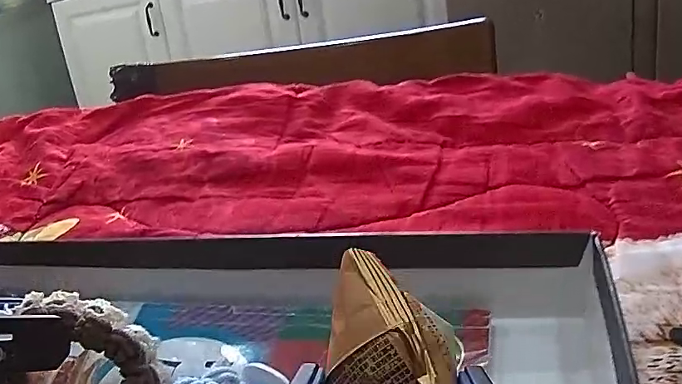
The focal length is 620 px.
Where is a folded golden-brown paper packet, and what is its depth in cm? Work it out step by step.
Location: (388, 361)
Edge pixels: (327, 357), (461, 358)
Apparent size = sqrt((461 - 327)**2 + (358 - 357)**2) = 134 px
Actual size ~ 3.1 cm
Depth = focal length * actual size / apparent size = 620 * 3.1 / 134 = 14.3 cm
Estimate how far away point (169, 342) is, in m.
0.25
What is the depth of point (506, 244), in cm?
23.7
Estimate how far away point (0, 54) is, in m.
1.72
